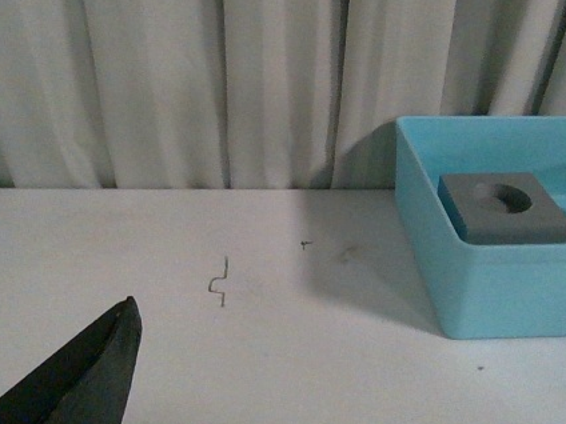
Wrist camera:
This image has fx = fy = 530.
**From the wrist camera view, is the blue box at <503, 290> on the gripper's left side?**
no

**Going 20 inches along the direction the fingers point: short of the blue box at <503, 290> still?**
no

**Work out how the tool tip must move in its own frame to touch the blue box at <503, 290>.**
right 5.9 inches, down 7.7 inches, forward 9.3 inches

